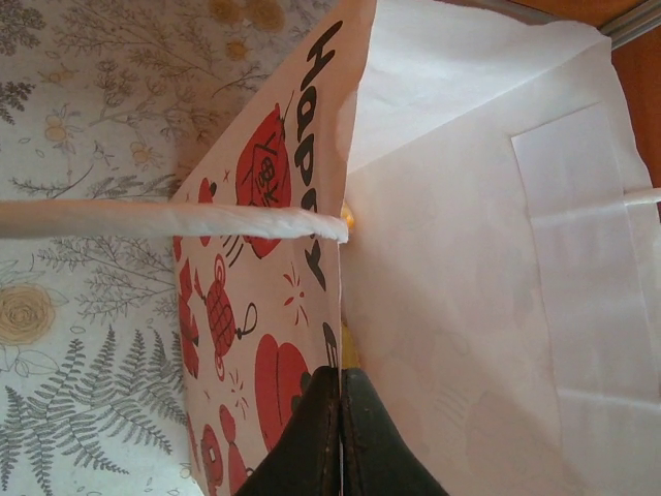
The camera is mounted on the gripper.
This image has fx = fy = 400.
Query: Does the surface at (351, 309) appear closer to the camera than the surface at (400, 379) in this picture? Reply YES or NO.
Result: NO.
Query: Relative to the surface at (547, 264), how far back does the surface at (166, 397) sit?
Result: 12.4 cm.
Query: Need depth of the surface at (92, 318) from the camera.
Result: 28.2 cm.
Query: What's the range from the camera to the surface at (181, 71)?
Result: 33.9 cm.
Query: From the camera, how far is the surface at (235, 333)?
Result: 17.5 cm.
